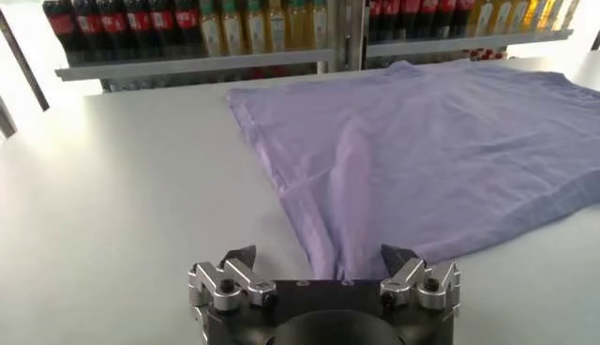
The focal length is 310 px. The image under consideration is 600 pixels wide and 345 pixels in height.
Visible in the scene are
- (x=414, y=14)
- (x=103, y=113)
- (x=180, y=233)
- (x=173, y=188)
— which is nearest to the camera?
(x=180, y=233)

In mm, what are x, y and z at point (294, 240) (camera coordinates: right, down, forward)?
(-4, 51, 251)

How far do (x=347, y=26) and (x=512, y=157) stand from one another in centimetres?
77.4

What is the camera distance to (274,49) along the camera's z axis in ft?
3.443

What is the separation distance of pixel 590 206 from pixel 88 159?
0.521 metres

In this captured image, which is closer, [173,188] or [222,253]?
[222,253]

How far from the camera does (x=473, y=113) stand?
1.429 feet

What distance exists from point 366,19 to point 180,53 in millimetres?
601

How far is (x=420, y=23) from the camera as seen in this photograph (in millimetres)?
1111

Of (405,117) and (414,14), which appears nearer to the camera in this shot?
(405,117)

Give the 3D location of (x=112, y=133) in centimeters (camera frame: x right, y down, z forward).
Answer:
(-25.4, -6.0, 41.7)

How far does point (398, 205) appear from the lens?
280 millimetres

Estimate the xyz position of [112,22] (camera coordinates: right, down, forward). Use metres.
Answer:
(-0.559, -0.464, 0.915)

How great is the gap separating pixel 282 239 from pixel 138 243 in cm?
11.9

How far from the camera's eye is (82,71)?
95.9cm

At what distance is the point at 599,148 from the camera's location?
355 millimetres

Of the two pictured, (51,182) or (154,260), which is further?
(51,182)

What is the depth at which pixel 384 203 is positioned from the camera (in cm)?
28.2

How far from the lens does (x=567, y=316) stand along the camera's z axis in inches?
7.60

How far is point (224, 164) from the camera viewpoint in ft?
1.141

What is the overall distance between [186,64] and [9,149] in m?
0.699

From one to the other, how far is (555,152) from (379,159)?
204 millimetres

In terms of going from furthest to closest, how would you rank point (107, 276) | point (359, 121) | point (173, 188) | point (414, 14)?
point (414, 14), point (359, 121), point (173, 188), point (107, 276)
